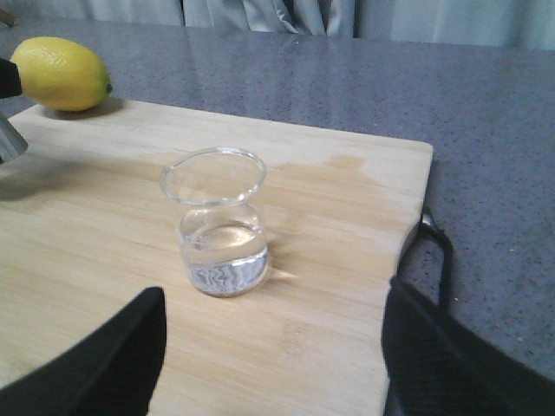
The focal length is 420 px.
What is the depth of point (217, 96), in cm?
47.1
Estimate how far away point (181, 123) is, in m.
0.378
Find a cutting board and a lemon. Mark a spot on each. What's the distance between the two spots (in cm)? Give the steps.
Cutting board: at (290, 347), depth ≈ 18.7 cm
Lemon: at (62, 74), depth ≈ 36.4 cm
Difference in the image plane ≈ 25.5 cm
Depth difference = 36.4 − 18.7 = 17.7 cm
Distance = √(difference in the image plane² + depth difference²) = √(25.5² + 17.7²) = 31.0 cm
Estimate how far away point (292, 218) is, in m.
0.261
